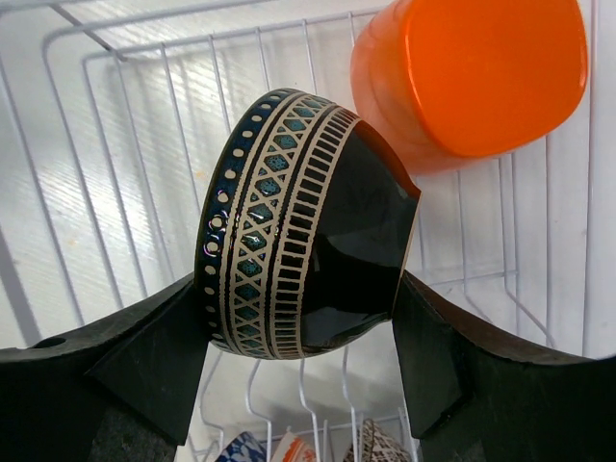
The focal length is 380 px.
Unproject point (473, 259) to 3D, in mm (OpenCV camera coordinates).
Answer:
(127, 24, 302)

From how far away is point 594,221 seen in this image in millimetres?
303

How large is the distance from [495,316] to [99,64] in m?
0.35

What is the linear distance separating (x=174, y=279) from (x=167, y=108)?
12.6 cm

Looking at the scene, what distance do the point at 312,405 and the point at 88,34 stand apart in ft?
1.07

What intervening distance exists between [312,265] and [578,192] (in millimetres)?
281

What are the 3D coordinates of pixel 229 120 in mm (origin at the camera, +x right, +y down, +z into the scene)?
(-60, -76, 266)

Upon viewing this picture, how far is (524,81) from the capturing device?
17.5 centimetres

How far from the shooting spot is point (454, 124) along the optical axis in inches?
7.01

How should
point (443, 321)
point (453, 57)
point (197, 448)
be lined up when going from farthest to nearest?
point (197, 448), point (453, 57), point (443, 321)

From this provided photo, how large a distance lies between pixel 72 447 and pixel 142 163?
231 millimetres

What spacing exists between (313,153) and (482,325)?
2.65 inches

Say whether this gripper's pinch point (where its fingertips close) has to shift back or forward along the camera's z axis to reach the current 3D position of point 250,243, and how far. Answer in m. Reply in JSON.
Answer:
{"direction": "back", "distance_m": 0.038}

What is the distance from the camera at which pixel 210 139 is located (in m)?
0.27

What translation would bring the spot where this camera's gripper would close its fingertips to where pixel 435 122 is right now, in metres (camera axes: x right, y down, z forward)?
(0.062, -0.069, 0.029)

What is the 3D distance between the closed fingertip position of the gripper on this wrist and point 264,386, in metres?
0.21

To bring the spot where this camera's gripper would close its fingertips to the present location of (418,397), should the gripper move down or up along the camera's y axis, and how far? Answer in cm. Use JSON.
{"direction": "down", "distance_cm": 3.0}

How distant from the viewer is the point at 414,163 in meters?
0.22

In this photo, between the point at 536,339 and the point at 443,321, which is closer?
the point at 443,321

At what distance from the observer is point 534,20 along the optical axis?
0.17 m

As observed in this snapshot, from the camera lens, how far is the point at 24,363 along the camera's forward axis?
54mm

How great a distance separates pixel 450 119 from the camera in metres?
0.18

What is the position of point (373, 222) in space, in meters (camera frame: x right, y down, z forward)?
(0.019, -0.002, 0.122)

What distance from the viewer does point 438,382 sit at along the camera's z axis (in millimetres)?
90

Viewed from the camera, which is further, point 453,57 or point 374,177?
point 453,57

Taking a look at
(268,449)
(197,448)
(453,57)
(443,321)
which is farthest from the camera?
(197,448)

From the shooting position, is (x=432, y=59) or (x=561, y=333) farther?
(x=561, y=333)
